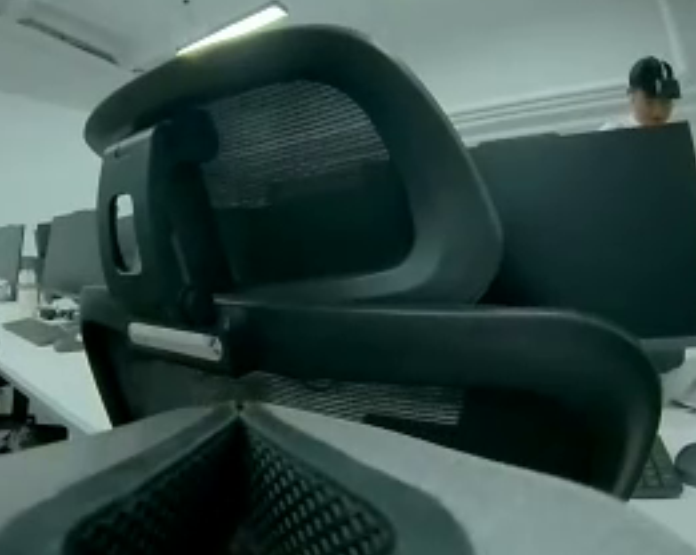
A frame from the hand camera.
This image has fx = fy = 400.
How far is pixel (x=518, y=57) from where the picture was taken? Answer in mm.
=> 3081
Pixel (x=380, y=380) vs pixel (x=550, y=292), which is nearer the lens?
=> pixel (x=380, y=380)
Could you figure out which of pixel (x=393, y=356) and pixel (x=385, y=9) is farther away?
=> pixel (x=385, y=9)
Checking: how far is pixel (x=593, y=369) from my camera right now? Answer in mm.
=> 190
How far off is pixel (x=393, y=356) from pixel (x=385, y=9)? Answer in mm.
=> 3729
